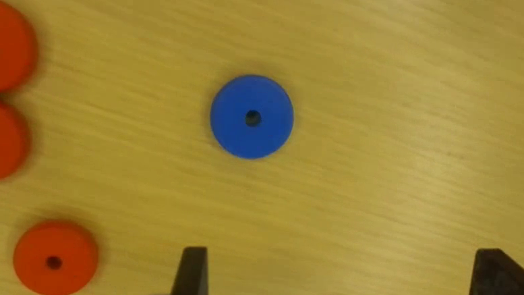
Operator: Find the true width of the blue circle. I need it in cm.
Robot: 3.8 cm
